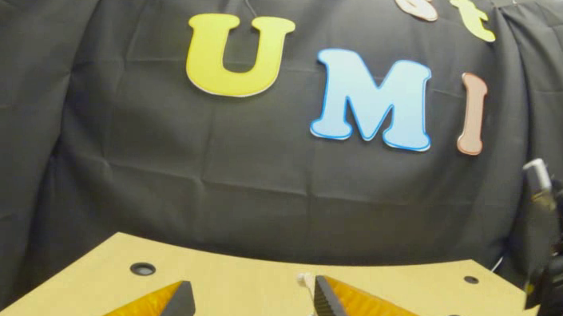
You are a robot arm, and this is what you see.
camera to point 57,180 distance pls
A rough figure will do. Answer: Estimated at 73 cm.
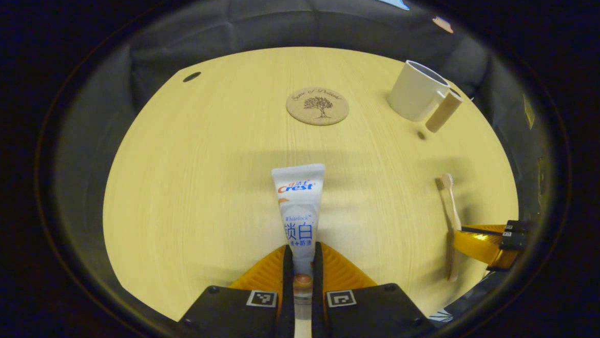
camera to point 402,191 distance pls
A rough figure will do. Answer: Estimated at 18 cm.
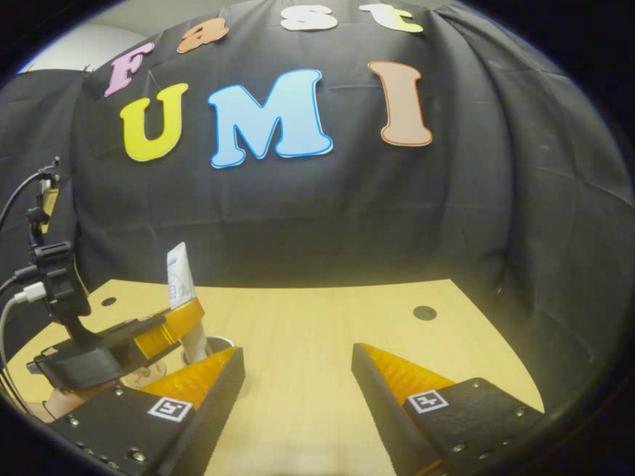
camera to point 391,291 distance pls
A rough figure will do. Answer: Estimated at 53 cm.
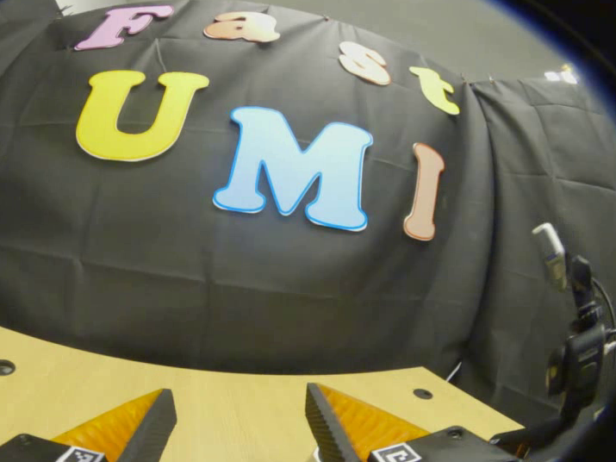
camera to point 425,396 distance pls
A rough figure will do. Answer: Estimated at 55 cm.
